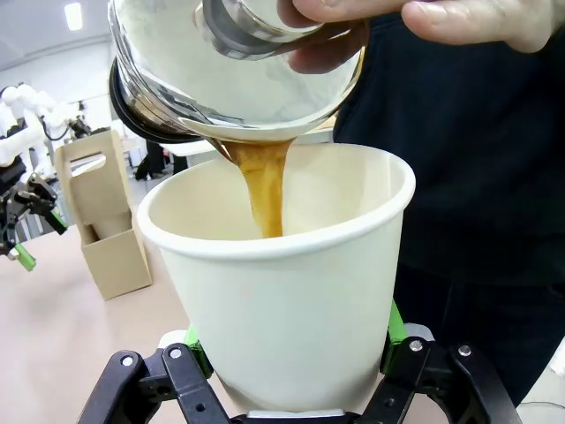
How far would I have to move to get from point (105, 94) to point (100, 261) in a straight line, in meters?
6.18
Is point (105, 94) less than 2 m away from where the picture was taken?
No.
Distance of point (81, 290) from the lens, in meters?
0.44
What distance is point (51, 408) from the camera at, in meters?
0.23
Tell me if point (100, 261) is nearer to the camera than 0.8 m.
Yes.
